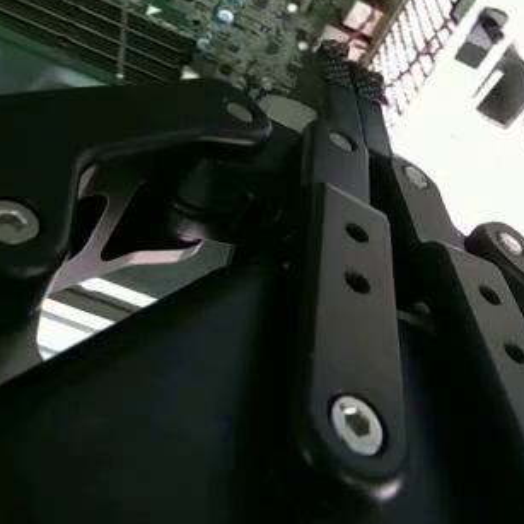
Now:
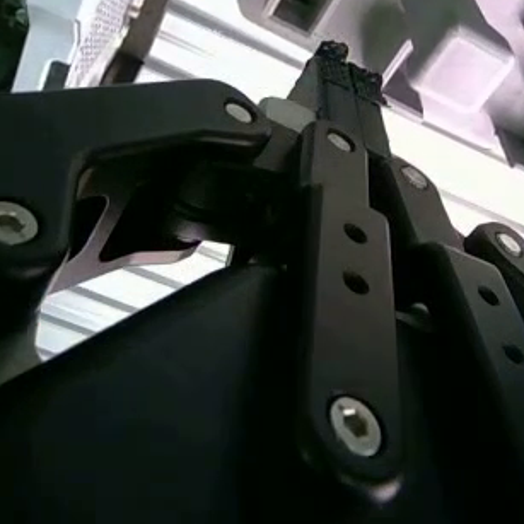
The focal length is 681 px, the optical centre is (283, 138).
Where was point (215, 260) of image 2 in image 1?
hidden
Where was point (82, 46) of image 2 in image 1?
hidden
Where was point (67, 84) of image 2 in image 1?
hidden
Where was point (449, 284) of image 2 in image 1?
on the gripper
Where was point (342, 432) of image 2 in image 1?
on the gripper
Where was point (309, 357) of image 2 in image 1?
on the gripper
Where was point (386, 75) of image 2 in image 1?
out of view
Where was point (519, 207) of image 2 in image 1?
out of view
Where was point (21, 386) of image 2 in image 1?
on the gripper
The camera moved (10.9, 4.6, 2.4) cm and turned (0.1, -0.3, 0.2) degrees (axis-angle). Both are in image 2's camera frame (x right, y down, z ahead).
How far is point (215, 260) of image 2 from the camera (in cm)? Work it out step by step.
In image 1: hidden, so can't triangulate
Estimated depth ≈ 47.7 cm
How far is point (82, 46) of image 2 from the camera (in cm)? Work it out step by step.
In image 1: hidden, so can't triangulate
Estimated depth ≈ 23.2 cm
